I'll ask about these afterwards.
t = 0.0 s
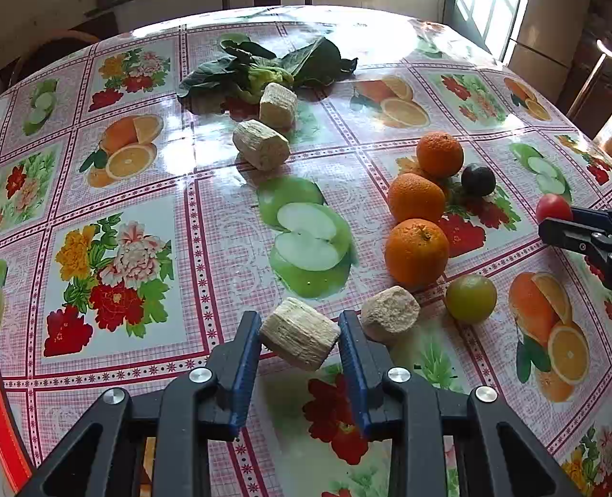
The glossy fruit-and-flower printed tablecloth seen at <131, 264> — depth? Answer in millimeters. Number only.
150

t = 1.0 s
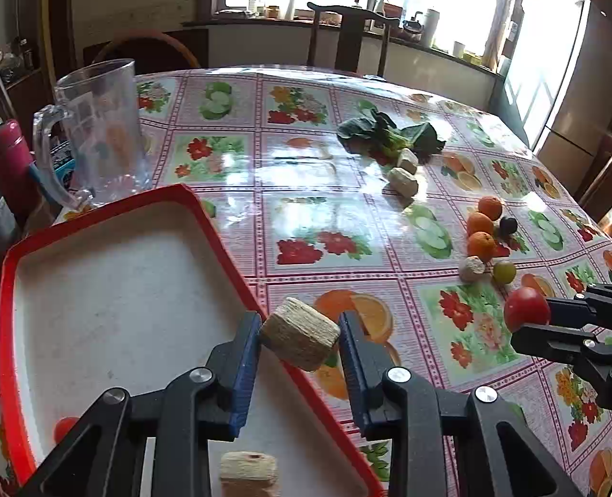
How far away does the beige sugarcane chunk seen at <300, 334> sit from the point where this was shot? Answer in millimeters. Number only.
107

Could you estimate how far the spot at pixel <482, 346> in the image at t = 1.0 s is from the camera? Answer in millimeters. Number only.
220

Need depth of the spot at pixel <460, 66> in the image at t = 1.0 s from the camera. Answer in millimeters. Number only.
1361

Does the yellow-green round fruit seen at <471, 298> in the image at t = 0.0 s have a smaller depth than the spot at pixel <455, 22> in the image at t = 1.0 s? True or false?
true

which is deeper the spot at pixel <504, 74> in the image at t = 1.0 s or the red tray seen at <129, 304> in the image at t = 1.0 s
spot at pixel <504, 74> in the image at t = 1.0 s

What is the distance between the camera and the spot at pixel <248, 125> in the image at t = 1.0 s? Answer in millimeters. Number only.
390

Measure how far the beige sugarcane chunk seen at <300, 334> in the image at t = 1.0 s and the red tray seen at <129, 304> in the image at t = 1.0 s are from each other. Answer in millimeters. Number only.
167

